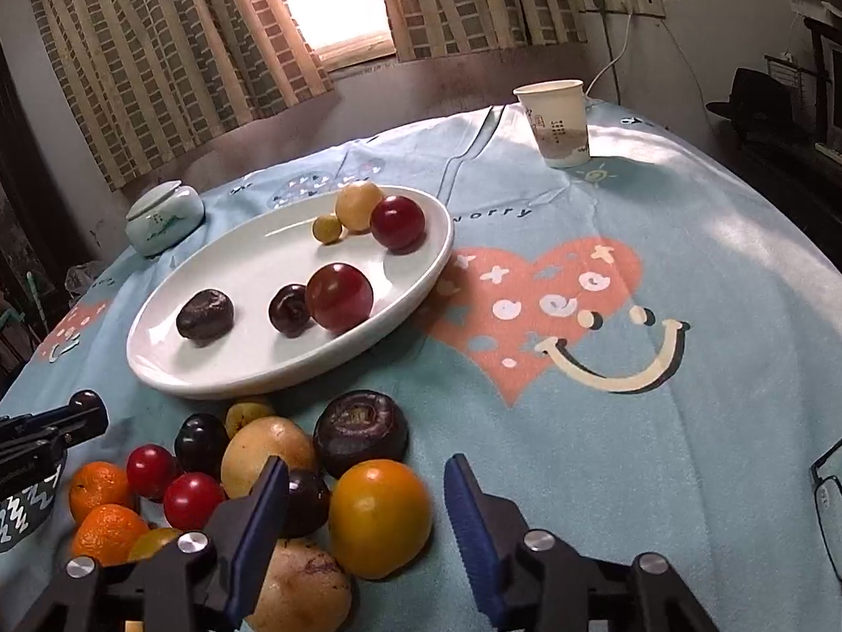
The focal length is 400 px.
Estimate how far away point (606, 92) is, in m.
0.735
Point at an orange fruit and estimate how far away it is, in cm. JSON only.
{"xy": [380, 518], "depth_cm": 12.3}
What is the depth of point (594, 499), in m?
0.125
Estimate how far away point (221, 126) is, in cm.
93.0
